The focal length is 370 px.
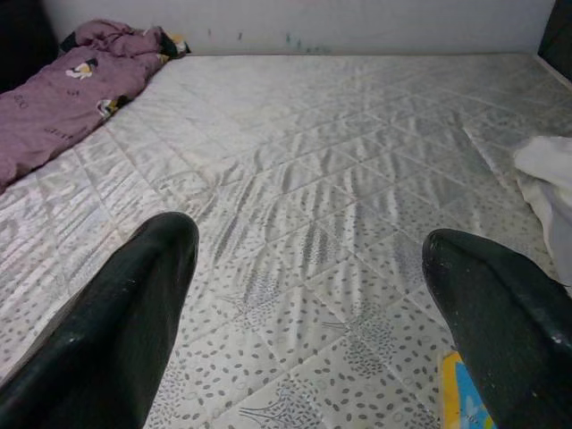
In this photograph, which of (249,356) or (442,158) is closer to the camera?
(249,356)

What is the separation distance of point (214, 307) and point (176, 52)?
1.220 m

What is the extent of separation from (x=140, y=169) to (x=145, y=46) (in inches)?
30.66

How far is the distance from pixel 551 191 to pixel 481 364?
1.921 feet

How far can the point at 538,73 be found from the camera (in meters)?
1.084

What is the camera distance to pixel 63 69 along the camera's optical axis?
1.266 meters

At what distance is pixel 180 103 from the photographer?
3.576 feet

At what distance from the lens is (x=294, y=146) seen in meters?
0.845

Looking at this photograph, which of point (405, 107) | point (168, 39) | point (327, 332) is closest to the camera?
point (327, 332)

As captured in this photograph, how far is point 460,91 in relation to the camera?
1.025 metres

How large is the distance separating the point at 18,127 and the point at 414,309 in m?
1.094

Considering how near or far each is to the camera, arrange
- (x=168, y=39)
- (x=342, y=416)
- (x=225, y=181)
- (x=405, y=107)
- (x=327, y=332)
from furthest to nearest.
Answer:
(x=168, y=39), (x=405, y=107), (x=225, y=181), (x=327, y=332), (x=342, y=416)

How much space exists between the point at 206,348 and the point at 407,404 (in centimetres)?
24.9

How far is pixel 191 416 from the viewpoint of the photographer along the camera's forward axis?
1.328 ft

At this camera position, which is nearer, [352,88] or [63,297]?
[63,297]

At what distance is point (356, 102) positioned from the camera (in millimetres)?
1009

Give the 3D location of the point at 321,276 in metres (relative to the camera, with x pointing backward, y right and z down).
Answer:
(-0.545, 0.049, 0.093)

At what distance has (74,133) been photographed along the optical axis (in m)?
0.954

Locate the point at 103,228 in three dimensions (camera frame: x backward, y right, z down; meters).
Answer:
(-0.664, -0.342, 0.024)

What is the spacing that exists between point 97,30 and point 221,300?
138.9cm

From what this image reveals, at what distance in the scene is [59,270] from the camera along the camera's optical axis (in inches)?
23.26

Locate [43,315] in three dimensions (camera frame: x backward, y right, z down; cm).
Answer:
(-52.2, -35.5, 14.6)

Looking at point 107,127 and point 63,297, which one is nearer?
point 63,297
